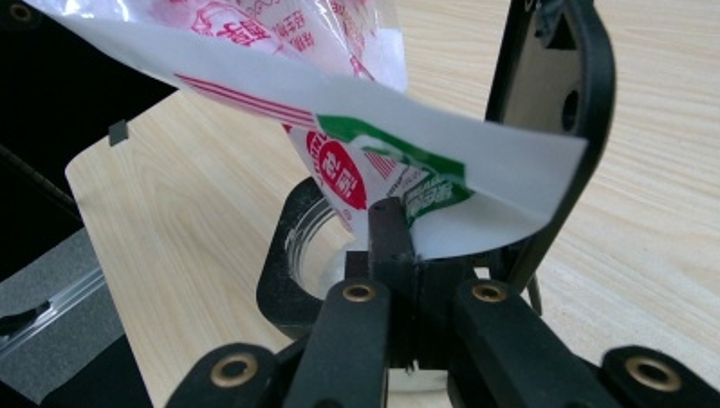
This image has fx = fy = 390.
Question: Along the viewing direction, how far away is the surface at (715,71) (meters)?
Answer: 0.258

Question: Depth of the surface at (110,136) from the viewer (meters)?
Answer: 0.452

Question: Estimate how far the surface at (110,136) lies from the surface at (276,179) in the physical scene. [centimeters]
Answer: 26.3

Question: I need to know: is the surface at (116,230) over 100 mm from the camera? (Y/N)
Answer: Y

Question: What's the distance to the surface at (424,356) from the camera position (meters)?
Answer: 0.079

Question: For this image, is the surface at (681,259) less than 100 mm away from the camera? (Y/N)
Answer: N

